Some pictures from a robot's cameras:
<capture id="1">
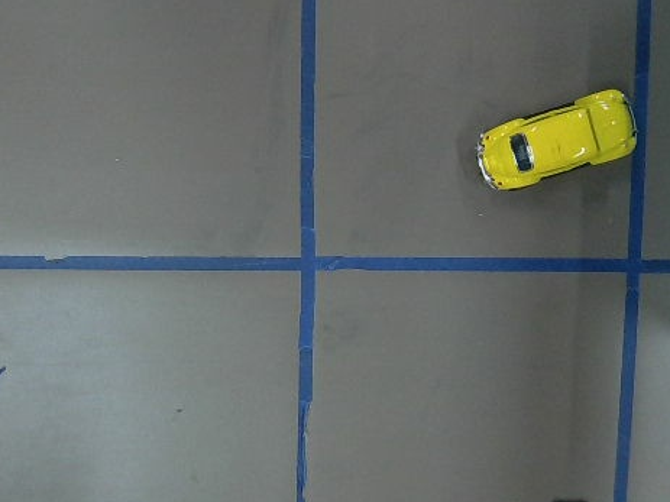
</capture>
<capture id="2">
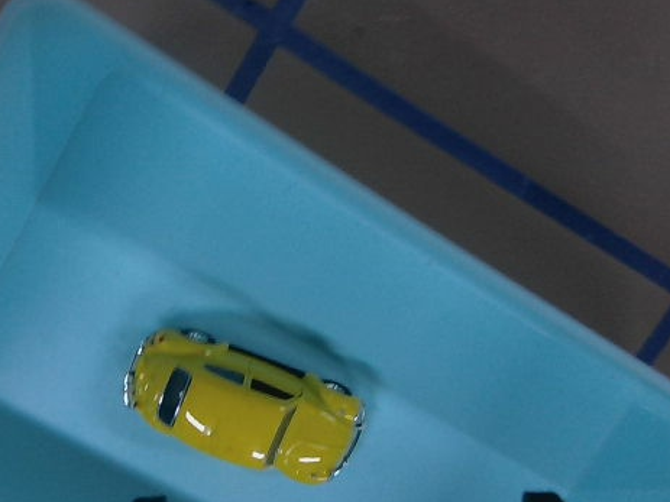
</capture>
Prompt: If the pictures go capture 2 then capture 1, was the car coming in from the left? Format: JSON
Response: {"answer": "yes"}

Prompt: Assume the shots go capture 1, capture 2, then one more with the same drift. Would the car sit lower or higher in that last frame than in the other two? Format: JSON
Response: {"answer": "lower"}

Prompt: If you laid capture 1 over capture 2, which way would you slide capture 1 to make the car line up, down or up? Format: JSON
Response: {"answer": "down"}

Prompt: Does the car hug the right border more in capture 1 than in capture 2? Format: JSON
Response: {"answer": "yes"}

